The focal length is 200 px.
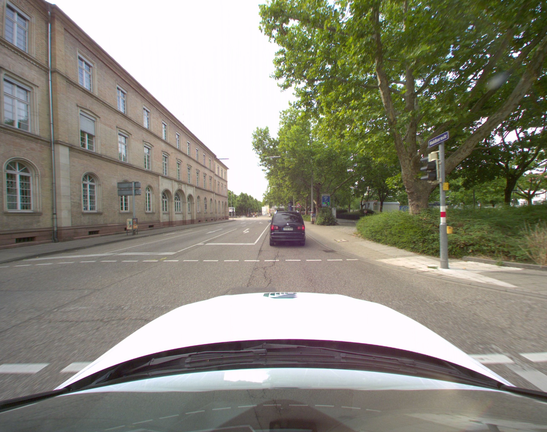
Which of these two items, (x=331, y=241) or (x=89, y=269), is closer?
(x=89, y=269)

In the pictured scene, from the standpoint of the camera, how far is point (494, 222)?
21.3 feet

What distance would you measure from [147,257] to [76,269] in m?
1.96

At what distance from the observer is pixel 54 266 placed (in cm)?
660

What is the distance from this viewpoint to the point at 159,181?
2244cm

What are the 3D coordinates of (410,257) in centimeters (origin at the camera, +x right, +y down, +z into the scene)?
(441, 140, 680)

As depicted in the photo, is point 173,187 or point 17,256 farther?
point 173,187

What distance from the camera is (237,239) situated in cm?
1261

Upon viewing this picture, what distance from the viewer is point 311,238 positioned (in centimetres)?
1318

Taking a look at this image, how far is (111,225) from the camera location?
52.2ft

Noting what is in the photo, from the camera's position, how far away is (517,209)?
848 cm

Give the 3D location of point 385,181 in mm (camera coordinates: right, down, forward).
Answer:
(4662, -1415, 8833)

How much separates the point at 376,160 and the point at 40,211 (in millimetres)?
17957

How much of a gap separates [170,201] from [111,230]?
9685 millimetres

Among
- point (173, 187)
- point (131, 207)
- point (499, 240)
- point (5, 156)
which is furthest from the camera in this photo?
point (173, 187)

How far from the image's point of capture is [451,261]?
6124 mm

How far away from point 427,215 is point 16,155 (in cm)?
1951

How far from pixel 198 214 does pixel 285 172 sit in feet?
57.3

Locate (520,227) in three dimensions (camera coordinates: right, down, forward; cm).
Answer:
(779, 41, 656)

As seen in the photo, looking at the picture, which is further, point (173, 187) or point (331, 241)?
point (173, 187)

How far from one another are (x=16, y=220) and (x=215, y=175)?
115 feet

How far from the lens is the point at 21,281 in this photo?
16.6ft

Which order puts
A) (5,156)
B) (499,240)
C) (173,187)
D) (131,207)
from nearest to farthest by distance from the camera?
(499,240)
(5,156)
(131,207)
(173,187)
